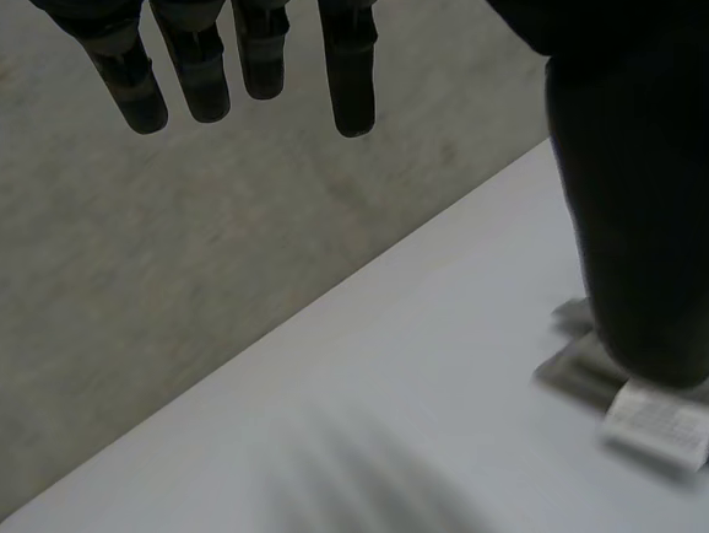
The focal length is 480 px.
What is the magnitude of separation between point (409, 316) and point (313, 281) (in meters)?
0.221

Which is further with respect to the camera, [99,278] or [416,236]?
[416,236]

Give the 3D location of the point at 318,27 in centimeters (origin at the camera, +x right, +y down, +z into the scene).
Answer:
(-4.8, -31.6, 63.8)

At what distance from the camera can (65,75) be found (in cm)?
53.0

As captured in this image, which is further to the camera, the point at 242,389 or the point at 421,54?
the point at 421,54

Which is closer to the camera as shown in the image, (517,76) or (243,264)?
(243,264)

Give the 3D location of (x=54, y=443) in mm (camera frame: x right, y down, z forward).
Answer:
(-349, 206, 557)

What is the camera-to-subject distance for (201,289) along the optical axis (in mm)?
608

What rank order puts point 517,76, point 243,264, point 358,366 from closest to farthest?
point 358,366 < point 243,264 < point 517,76

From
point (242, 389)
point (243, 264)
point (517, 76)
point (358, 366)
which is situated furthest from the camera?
point (517, 76)

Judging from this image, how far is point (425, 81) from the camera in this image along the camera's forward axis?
70.9cm

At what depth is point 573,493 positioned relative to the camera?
0.232 m

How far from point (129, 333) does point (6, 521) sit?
0.238m

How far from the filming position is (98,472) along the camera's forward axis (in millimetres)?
525

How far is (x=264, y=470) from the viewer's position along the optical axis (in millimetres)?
371

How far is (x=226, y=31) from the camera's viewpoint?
0.590 m

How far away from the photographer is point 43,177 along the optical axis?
53.1 cm

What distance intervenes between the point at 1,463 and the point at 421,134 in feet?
2.200

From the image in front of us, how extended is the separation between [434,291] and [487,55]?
451 millimetres

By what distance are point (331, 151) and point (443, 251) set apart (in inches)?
8.27

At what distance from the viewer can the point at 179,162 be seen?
1.918ft

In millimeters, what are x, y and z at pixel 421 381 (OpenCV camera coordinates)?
(52, 89, 371)

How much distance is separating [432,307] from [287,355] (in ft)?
0.597
